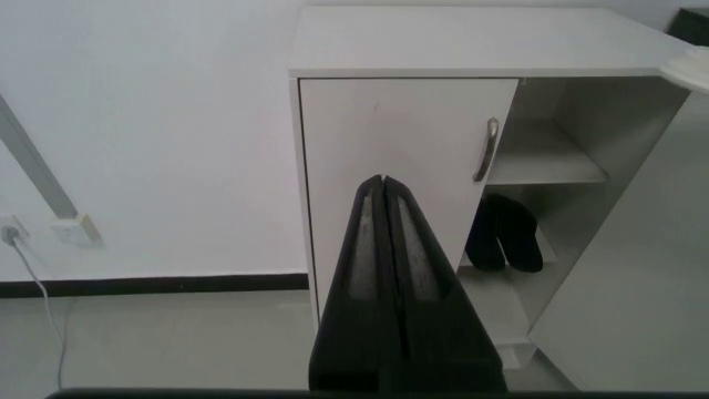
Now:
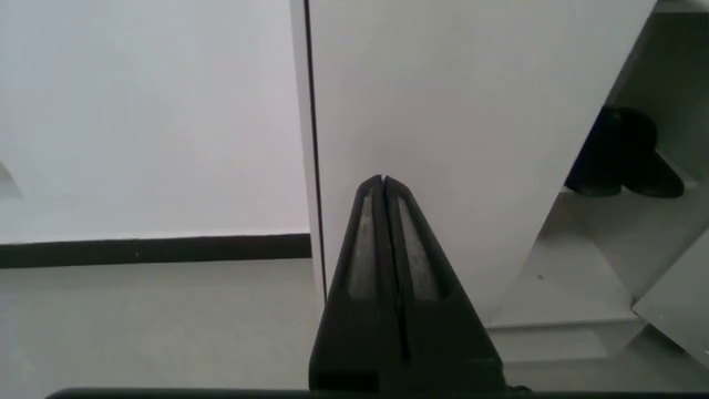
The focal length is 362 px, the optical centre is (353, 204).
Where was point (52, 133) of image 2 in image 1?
[134, 211]
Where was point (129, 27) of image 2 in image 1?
[194, 153]
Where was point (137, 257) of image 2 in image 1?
[183, 289]
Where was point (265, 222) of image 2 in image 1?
[278, 265]
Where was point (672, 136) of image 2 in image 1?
[548, 225]
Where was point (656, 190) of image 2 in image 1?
[526, 266]
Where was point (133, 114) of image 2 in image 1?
[190, 200]
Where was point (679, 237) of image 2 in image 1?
[549, 291]
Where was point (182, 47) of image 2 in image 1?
[227, 163]
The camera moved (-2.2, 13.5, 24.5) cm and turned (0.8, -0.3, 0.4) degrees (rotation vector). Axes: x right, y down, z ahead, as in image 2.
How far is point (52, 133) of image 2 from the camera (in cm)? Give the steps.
Same point in image 1: (134, 211)
Lens distortion: small
With the camera's turn undone = (134, 211) rotated by (-0.8, 0.3, -0.4) degrees = (137, 218)
Disparity in x = 137 - 52 = 85 px
Pixels from centre = 137 - 353 = -216 px
Depth = (focal length × move right - pixels from centre × move ahead) / disparity = (362 × (-2.2) - (-216) × 24.5) / 85 = (-796.4 - (-5292)) / 85 = 4495.6 / 85 = 52.9 cm
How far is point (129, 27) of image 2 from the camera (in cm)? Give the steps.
Same point in image 1: (194, 153)
Lens distortion: small
With the camera's turn undone = (194, 153) rotated by (-0.8, 0.3, -0.4) degrees = (196, 159)
Disparity in y = 159 - 27 = 132 px
Pixels from centre = 159 - 204 = -45 px
Depth = (focal length × move down - pixels from centre × move ahead) / disparity = (362 × 13.5 - (-45) × 24.5) / 132 = (4887 - (-1102.5)) / 132 = 5989.5 / 132 = 45.4 cm
